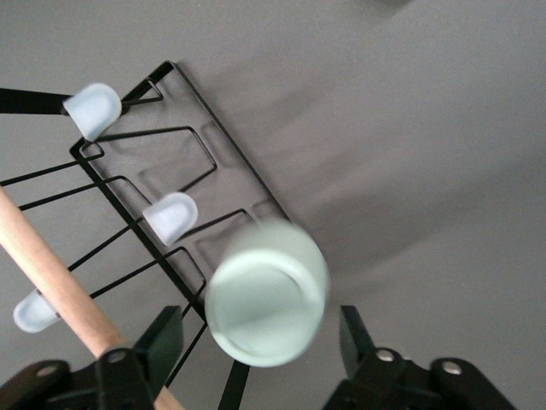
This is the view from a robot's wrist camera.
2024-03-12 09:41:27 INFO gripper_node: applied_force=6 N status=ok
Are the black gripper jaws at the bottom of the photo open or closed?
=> Open
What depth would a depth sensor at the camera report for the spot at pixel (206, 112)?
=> 29.8 cm.
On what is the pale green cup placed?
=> The pale green cup is placed on the black wire rack.
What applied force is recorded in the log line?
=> 6 N
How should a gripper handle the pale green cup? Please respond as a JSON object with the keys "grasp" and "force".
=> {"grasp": "opposite sides of the cup", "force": "gentle"}
